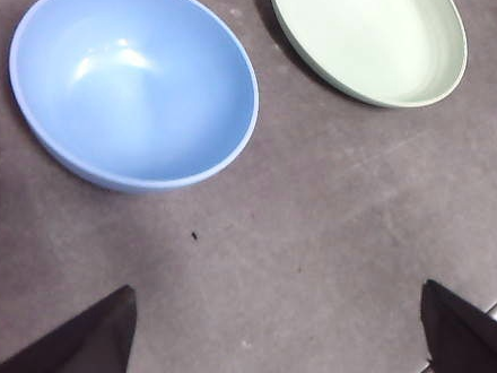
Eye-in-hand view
In the image seen by the wrist camera, must the arm shift upward or downward to aim at the blue bowl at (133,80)? Format: JSON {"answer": "up"}
How far are the fingers' ends from the green plate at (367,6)? Give it in millimeters. A rough figure will do. Format: JSON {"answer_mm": 407}
What is the remaining forward travel for the fingers to reach the blue bowl? Give it in millimeters. A rough figure will do. Format: JSON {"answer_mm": 234}
Does the end effector have to travel left to line up with the blue bowl? Format: JSON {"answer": true}
